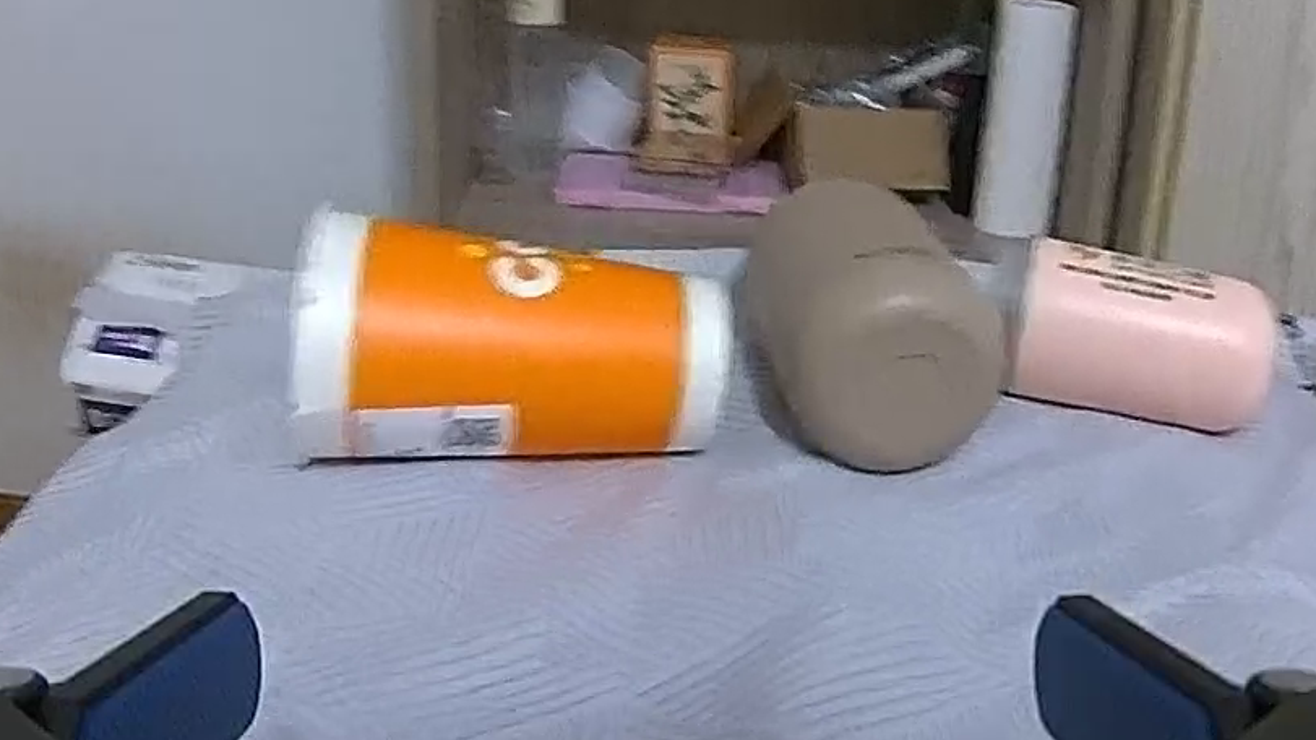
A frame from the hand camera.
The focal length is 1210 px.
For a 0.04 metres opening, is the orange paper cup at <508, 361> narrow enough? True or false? False
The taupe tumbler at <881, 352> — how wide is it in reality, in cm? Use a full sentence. The real-world width of the taupe tumbler at <881, 352> is close to 8.2 centimetres.
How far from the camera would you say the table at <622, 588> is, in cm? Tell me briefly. The table at <622, 588> sits 34.6 centimetres from the camera.
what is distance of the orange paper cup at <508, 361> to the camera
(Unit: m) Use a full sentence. In camera coordinates, the orange paper cup at <508, 361> has a depth of 0.382 metres.
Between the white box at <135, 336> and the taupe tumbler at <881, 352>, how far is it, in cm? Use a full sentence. The distance of the taupe tumbler at <881, 352> from the white box at <135, 336> is about 79.7 centimetres.
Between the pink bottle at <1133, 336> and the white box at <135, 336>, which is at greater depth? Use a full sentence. As for the pink bottle at <1133, 336> and the white box at <135, 336>, the farther away is the white box.
